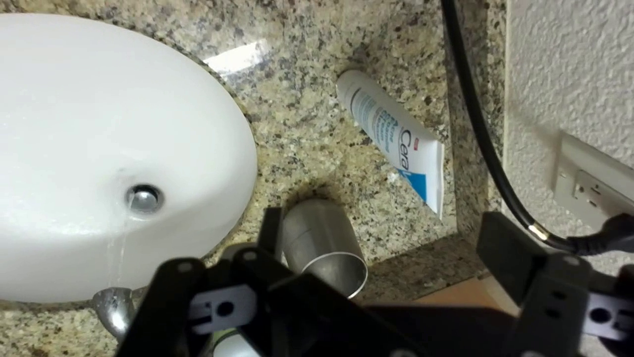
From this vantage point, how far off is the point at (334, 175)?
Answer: 45 cm
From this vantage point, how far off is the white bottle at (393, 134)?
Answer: 26 cm
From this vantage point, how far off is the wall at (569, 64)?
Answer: 27 cm
